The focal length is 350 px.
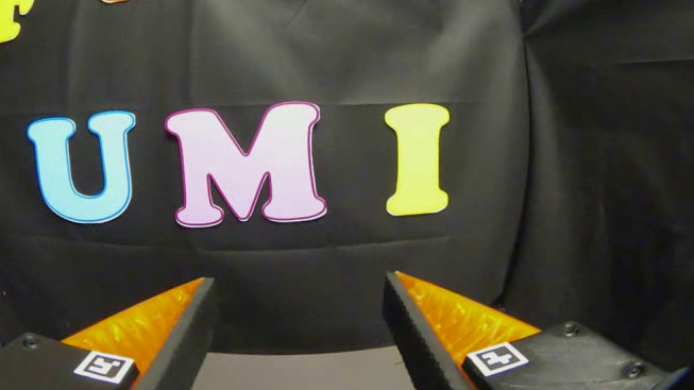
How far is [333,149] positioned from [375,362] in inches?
26.29

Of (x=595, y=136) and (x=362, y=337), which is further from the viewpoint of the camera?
(x=362, y=337)

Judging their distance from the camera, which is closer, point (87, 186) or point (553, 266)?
point (87, 186)

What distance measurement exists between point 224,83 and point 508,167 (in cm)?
80.1

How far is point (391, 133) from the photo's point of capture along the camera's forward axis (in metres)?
0.836

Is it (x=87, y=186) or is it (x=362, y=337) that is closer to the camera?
(x=87, y=186)

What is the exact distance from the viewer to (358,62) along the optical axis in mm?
807

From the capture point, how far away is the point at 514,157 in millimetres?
920

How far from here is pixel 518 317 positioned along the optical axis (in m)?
0.903

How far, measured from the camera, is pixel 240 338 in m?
0.840

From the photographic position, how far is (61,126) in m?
0.659

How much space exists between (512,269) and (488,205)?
26.0 cm

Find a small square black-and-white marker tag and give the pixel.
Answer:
(105, 366)

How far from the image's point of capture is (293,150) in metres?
0.795

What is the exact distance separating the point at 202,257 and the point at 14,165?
629 millimetres

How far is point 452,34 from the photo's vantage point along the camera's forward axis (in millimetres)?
858

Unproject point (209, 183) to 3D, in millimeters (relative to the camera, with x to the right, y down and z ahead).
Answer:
(-318, -24, 771)

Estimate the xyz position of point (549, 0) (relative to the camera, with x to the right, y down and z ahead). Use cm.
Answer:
(64.9, -61.6, 75.9)
